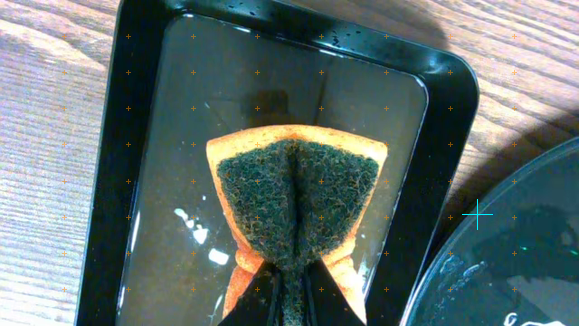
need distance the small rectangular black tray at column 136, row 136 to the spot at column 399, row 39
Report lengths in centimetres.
~15.4 cm.
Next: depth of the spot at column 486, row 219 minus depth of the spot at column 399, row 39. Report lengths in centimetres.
~6.6 cm.
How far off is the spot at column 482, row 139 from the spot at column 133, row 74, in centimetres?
~22.7 cm.
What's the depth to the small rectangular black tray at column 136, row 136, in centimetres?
~17.0 cm.
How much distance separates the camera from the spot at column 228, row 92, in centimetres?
~18.1 cm.
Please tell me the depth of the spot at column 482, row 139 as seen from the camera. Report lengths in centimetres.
~20.7 cm.
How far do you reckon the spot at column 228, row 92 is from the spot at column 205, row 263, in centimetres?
~11.6 cm.
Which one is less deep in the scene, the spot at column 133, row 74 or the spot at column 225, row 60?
The spot at column 133, row 74.
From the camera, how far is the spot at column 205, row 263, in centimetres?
~20.2 cm.
